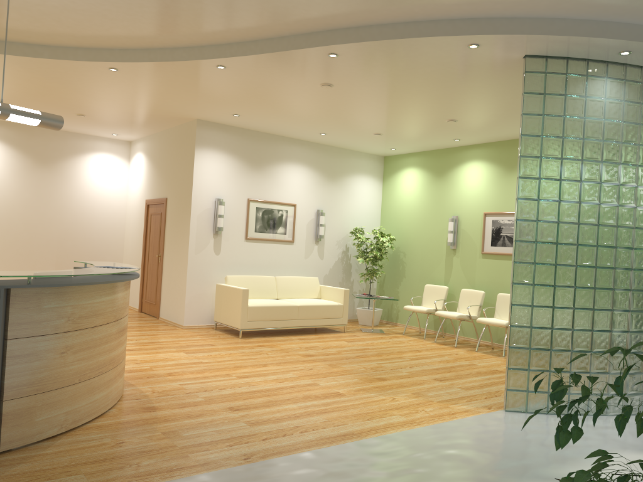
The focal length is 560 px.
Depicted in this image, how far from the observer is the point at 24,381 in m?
3.62

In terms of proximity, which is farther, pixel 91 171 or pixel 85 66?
pixel 91 171

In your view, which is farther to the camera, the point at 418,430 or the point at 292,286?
the point at 292,286

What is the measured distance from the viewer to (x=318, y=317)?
9116mm

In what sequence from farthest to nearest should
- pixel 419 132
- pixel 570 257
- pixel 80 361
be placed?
pixel 419 132 > pixel 570 257 > pixel 80 361

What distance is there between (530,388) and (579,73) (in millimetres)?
2995

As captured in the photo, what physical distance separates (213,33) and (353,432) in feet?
13.1

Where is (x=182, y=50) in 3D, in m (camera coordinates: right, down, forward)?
(-1.51, -2.06, 6.03)

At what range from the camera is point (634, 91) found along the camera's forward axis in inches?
210

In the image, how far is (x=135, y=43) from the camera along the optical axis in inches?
236

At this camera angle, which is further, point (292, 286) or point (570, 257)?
point (292, 286)

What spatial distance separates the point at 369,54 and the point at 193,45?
1.92 m

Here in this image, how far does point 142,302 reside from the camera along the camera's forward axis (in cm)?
1039

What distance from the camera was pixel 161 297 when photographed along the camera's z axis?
9.66 metres

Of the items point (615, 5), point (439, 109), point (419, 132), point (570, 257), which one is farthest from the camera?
point (419, 132)

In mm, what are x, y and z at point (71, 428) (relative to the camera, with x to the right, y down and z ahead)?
(-1816, 1368, 4051)

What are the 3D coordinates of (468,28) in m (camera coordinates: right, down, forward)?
(1.28, -1.85, 4.85)

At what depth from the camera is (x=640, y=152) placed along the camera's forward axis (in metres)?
5.35

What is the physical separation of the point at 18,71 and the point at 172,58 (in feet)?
7.24

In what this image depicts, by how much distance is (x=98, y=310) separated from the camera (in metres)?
4.22

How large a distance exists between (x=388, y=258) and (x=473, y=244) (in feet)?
6.81

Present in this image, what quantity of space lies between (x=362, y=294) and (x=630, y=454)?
6011 millimetres

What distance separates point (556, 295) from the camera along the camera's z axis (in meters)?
5.21
